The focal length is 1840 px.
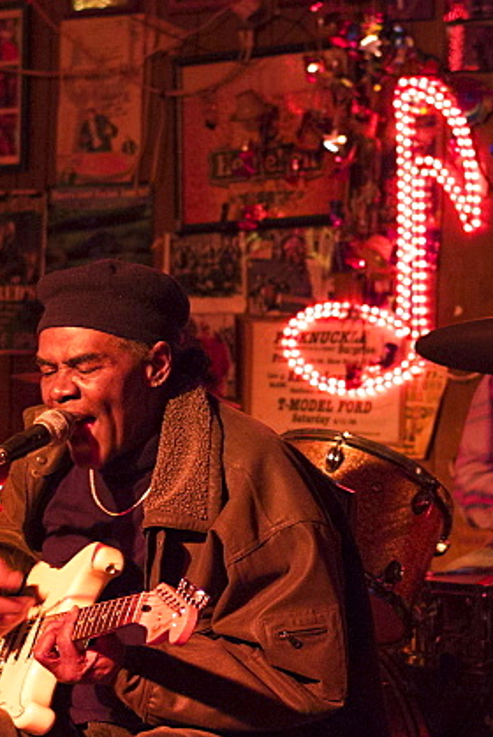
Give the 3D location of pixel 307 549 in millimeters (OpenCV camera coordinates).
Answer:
(111, 332, 3365)

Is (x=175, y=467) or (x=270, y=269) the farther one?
(x=270, y=269)

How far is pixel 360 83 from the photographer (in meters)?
6.27

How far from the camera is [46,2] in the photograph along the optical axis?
7205mm

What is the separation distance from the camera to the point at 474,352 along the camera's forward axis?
4.60 metres

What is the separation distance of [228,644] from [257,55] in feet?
12.1

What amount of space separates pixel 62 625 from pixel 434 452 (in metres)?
2.99

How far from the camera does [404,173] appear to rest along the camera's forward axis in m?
6.09

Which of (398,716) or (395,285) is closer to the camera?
(398,716)

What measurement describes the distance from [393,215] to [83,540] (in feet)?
9.00

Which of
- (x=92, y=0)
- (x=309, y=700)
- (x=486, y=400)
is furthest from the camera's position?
(x=92, y=0)

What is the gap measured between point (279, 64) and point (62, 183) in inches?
41.8

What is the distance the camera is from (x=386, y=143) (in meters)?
6.27

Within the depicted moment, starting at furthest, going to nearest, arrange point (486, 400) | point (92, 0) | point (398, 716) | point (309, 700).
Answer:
point (92, 0) > point (486, 400) > point (398, 716) > point (309, 700)

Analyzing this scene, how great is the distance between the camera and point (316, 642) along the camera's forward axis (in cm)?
328

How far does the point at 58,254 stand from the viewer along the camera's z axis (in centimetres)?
708

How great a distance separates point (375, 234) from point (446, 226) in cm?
26

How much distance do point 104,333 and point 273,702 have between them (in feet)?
2.69

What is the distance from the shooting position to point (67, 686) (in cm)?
363

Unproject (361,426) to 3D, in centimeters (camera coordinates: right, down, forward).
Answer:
(39, 20, 627)

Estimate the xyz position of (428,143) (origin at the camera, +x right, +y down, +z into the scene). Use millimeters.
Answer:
(608, -752, 6119)

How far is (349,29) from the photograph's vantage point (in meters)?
6.24

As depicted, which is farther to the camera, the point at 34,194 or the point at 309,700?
the point at 34,194
